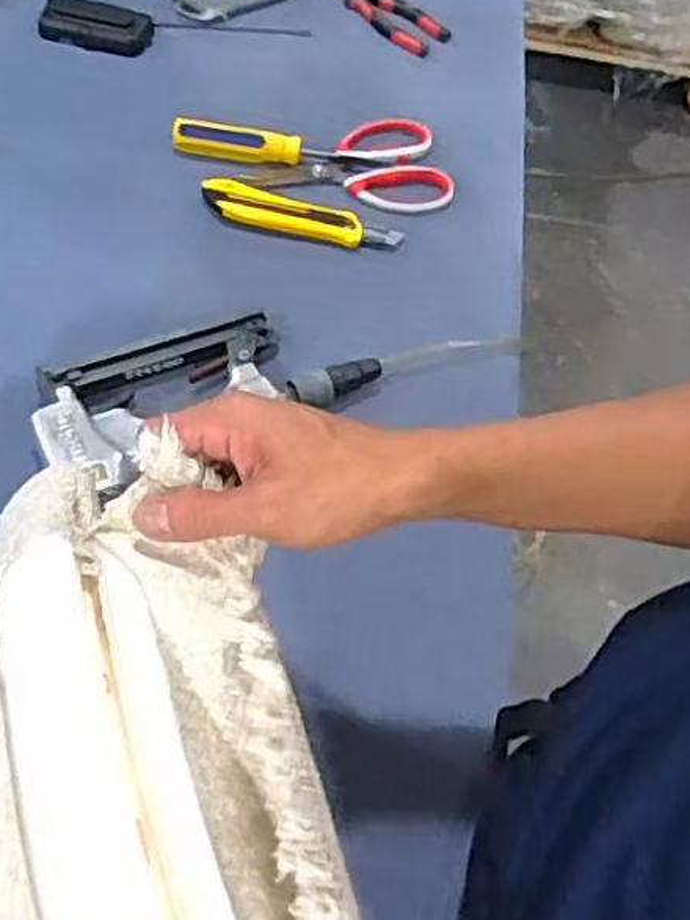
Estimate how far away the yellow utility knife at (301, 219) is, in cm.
77.3
